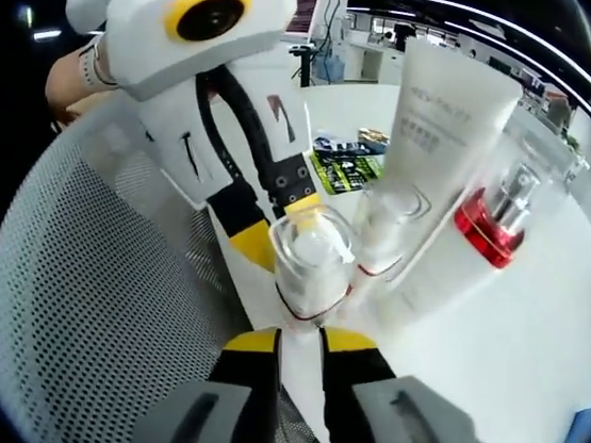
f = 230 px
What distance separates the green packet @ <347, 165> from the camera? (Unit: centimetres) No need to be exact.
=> 30 cm
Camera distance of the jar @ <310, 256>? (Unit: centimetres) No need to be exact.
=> 7 cm
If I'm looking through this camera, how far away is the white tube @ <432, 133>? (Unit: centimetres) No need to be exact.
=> 8 cm
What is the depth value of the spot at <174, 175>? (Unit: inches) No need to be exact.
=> 4 in
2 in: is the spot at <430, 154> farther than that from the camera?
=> Yes
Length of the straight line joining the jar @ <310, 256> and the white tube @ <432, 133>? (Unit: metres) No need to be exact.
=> 0.08 m
